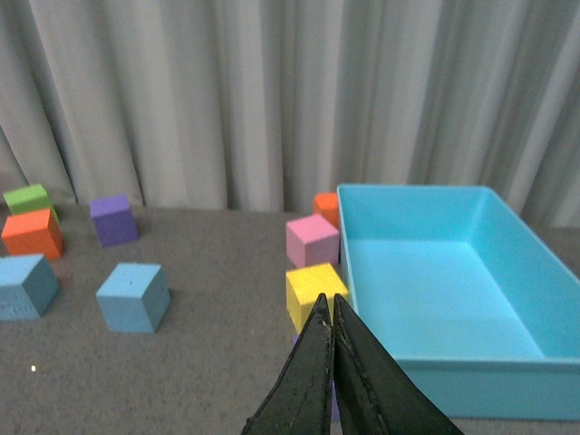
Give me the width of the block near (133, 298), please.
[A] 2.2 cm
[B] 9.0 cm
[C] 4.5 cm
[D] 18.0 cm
[B]

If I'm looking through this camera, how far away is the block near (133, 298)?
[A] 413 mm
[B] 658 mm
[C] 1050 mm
[A]

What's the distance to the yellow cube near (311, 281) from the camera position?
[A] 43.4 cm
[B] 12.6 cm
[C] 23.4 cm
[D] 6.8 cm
[A]

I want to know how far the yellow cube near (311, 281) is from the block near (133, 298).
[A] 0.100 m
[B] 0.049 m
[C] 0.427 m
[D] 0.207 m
[D]

